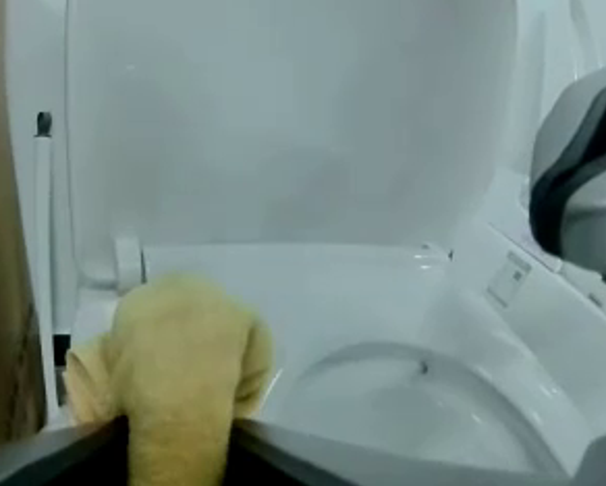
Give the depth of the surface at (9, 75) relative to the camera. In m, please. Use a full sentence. The distance from the camera to the surface at (9, 75) is 0.220 metres.
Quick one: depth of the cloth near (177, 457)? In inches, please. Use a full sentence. The estimated depth of the cloth near (177, 457) from the camera is 2.8 inches.
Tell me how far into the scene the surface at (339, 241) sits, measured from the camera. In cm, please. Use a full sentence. The distance between the lens and the surface at (339, 241) is 26.4 centimetres.
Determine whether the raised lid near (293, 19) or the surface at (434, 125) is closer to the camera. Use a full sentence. Between the raised lid near (293, 19) and the surface at (434, 125), the lens is nearest to the raised lid near (293, 19).
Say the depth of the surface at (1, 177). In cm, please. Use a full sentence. The surface at (1, 177) sits 21.9 centimetres from the camera.
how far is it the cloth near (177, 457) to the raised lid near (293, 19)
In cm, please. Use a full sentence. The estimated distance from the raised lid near (293, 19) to the cloth near (177, 457) is 21.1 centimetres.
